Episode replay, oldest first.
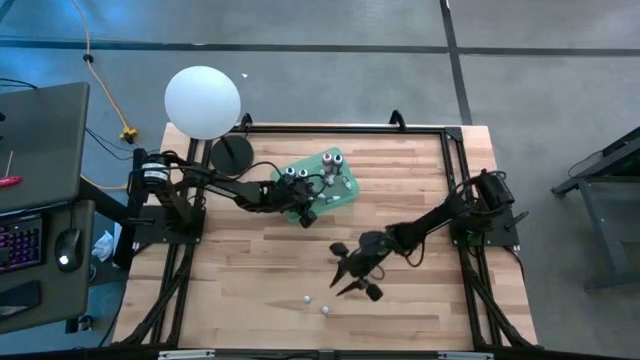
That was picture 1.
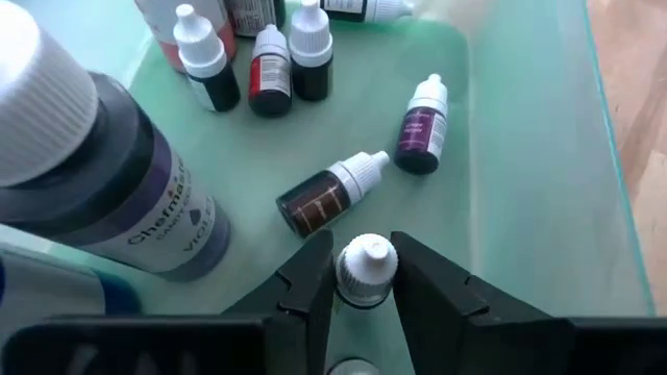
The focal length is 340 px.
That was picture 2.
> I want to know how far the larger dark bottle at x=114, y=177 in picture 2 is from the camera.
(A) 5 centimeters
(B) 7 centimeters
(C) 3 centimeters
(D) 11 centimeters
(B)
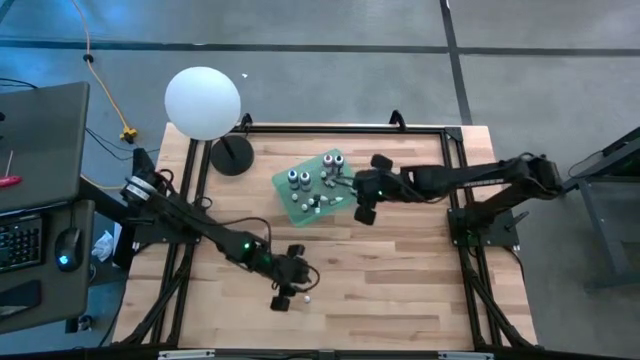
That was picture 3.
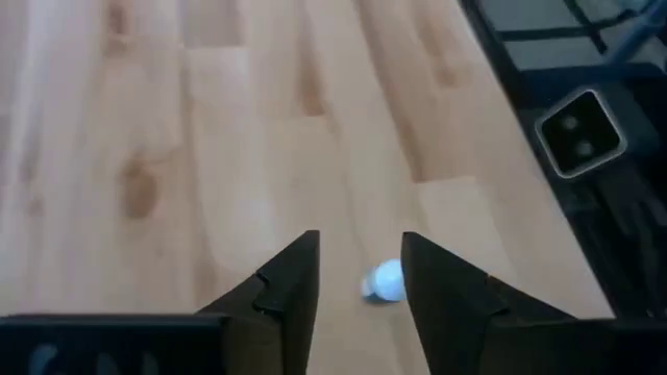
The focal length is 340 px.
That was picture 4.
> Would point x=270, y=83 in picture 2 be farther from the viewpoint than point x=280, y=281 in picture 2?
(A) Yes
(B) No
(A)
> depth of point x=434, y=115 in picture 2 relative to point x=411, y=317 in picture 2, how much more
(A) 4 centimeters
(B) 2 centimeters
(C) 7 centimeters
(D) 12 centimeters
(C)
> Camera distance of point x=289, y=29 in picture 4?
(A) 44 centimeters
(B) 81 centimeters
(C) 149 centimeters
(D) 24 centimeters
(D)
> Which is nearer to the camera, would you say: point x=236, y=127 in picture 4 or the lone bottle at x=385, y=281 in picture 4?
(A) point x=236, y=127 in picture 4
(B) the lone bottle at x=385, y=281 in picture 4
(B)
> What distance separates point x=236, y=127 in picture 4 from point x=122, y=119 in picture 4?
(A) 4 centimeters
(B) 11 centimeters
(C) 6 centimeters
(C)
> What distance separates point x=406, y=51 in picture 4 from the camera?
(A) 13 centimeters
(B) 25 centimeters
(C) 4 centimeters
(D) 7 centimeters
(B)
